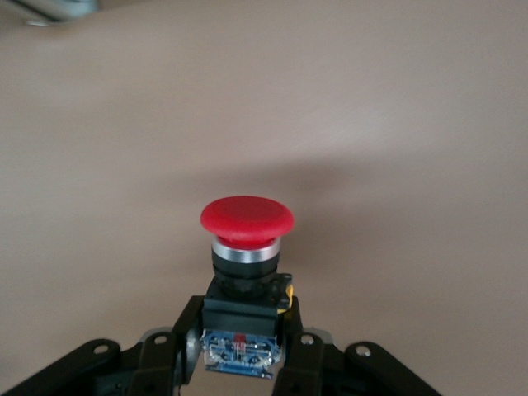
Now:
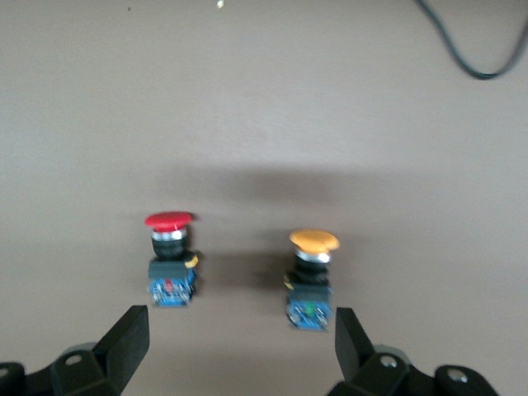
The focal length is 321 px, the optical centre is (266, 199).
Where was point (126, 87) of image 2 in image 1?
[430, 42]
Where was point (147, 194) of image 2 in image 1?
[459, 143]
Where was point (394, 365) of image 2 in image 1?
on the gripper
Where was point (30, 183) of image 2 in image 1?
[337, 155]
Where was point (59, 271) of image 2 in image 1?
[371, 234]
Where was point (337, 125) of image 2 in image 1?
out of view
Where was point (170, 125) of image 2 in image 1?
[480, 70]
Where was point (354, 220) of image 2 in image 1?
out of view
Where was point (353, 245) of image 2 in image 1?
out of view
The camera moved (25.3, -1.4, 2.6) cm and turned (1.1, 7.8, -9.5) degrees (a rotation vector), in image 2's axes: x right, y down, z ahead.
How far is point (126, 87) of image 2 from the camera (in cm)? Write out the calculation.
Match in image 1: (430, 42)
Lens distortion: small
Without the rotation = (430, 42) rotated by (-1.1, -7.8, 9.5) degrees = (398, 82)
Parallax in x = 398 - 126 = 272 px
Pixels from centre = 398 - 266 = 132 px
Depth = (focal length × move right - pixels from centre × move ahead) / parallax = (321 × 25.3 - 132 × 2.6) / 272 = (8121.3 - 343.2) / 272 = 7778.1 / 272 = 28.6 cm
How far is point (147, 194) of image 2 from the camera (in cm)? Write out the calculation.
Match in image 1: (459, 143)
Lens distortion: small
Without the rotation = (459, 143) rotated by (-1.1, -7.8, 9.5) degrees = (409, 180)
Parallax in x = 409 - 147 = 262 px
Pixels from centre = 409 - 266 = 143 px
Depth = (focal length × move right - pixels from centre × move ahead) / parallax = (321 × 25.3 - 143 × 2.6) / 262 = (8121.3 - 371.8) / 262 = 7749.5 / 262 = 29.6 cm
